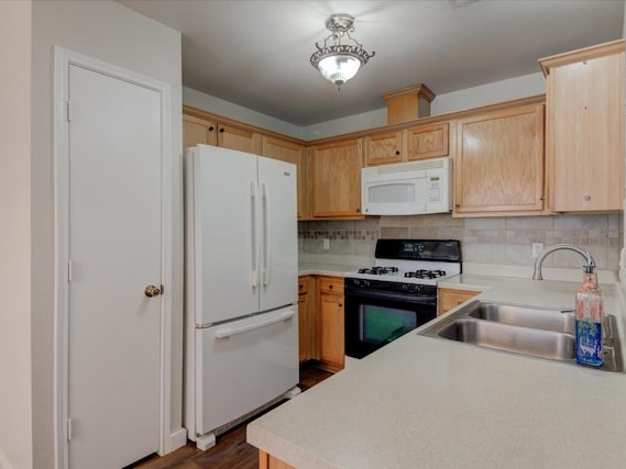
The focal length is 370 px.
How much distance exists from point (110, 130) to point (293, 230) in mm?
1343

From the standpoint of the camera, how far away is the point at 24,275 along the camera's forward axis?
162 centimetres

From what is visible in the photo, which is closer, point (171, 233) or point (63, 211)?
point (63, 211)

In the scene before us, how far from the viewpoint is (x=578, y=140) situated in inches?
84.7

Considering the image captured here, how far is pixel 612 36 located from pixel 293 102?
2292 millimetres

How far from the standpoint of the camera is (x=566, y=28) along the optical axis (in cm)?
219

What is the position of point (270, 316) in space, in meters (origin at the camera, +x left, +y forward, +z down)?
(0.29, 2.50, 0.56)

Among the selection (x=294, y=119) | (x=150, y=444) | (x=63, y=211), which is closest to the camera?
(x=63, y=211)

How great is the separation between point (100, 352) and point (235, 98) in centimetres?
238

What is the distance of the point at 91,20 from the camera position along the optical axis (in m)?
1.75

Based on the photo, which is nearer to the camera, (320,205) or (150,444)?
(150,444)

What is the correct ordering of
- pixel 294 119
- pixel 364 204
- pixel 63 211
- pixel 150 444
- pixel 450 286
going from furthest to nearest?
1. pixel 294 119
2. pixel 364 204
3. pixel 450 286
4. pixel 150 444
5. pixel 63 211

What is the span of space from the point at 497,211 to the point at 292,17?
190 centimetres

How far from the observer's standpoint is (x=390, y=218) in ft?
11.6

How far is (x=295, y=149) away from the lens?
362cm

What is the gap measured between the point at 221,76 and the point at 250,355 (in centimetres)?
207

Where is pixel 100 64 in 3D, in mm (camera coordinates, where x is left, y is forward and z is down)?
(1037, 1766, -832)

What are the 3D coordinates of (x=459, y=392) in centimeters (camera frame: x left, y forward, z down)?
(-33, 85, 36)

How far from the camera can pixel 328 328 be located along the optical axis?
3.22 metres

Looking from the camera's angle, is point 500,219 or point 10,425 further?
point 500,219

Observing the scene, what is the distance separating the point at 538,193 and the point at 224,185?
208cm

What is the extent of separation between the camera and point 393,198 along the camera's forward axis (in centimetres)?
313

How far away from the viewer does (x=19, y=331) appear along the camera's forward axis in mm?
1685
